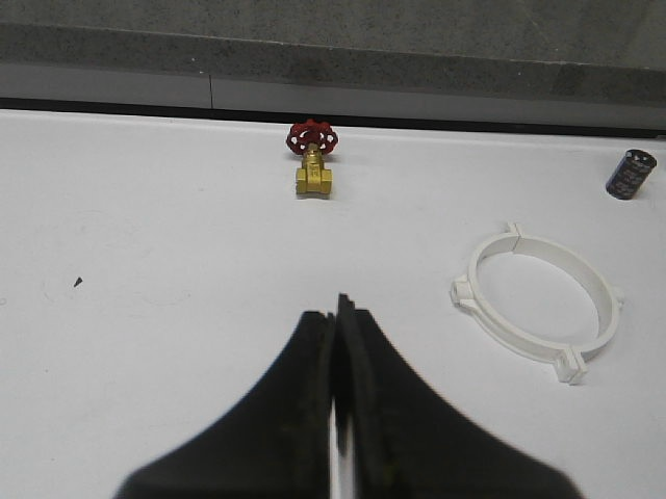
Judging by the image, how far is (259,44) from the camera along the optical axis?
508 millimetres

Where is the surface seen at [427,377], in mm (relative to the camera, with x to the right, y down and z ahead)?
(68, 111, 375)

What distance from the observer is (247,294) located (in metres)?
0.410

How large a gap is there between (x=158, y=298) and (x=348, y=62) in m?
0.301

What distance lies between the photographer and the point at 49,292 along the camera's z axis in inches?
15.41

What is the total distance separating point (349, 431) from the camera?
0.309 feet

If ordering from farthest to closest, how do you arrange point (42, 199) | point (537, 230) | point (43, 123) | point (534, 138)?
1. point (534, 138)
2. point (43, 123)
3. point (537, 230)
4. point (42, 199)

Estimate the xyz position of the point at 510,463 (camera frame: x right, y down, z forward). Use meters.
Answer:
(0.022, 0.029, 0.064)

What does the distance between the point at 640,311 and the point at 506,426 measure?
0.587 feet

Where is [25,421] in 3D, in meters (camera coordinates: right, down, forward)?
(-0.194, 0.123, 0.323)

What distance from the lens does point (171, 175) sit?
0.499m

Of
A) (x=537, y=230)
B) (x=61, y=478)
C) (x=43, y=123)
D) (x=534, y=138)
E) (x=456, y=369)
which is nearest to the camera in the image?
(x=61, y=478)

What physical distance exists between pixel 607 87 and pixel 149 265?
508 millimetres

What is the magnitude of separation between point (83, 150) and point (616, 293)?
51.4 cm

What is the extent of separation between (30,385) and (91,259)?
0.110 metres

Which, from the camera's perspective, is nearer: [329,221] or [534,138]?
[329,221]

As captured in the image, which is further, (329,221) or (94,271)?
(329,221)

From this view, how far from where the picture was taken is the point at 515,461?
0.210 feet

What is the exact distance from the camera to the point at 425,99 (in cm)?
57.5

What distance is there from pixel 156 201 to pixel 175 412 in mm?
207

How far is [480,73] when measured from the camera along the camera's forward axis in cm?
54.1

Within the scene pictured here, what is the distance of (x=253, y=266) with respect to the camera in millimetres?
430

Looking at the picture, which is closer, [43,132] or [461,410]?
[461,410]
